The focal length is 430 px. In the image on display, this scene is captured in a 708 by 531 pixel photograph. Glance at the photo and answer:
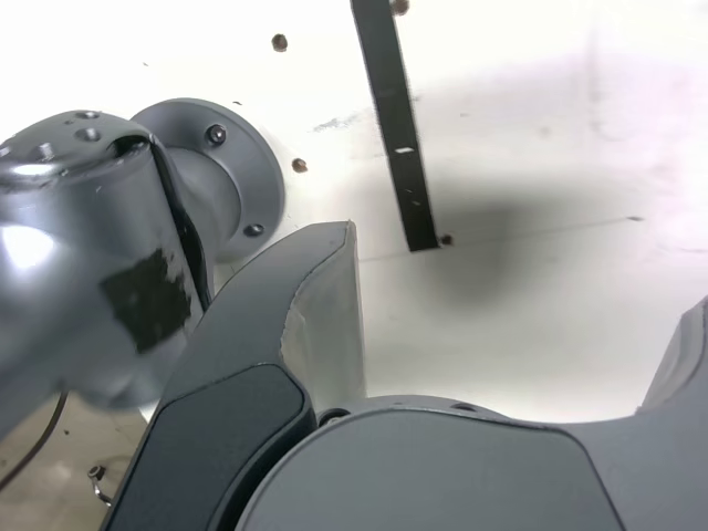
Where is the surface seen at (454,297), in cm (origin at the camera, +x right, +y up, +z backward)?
(7.2, -2.1, -30.0)

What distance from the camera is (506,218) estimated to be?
0.264 m

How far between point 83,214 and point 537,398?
33.6cm

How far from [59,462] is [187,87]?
2.158 meters

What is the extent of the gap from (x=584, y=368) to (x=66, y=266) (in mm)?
334

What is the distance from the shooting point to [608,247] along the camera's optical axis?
0.267 metres

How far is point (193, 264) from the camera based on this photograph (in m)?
0.200

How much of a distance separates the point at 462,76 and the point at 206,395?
211 mm

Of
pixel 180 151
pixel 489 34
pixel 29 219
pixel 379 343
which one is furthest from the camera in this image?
pixel 379 343

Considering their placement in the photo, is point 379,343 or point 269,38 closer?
point 269,38

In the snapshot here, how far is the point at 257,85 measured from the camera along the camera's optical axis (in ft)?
0.776

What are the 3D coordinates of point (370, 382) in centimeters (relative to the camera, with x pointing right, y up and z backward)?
(1.6, -9.5, -35.3)

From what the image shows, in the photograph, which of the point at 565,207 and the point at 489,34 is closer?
the point at 489,34

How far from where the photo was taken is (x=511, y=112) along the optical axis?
23.1cm

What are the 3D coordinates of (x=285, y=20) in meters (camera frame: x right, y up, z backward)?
(-0.033, 0.125, -0.218)

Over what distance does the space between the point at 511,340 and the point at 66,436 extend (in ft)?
6.503

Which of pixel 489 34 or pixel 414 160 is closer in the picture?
pixel 489 34

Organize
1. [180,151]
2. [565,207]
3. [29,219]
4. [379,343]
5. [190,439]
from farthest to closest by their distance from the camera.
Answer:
1. [379,343]
2. [565,207]
3. [180,151]
4. [29,219]
5. [190,439]

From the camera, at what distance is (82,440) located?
172.0 centimetres

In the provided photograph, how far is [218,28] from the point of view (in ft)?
0.731

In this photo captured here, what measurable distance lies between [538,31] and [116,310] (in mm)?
228

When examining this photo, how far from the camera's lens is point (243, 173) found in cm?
24.7

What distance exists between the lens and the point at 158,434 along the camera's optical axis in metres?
0.066
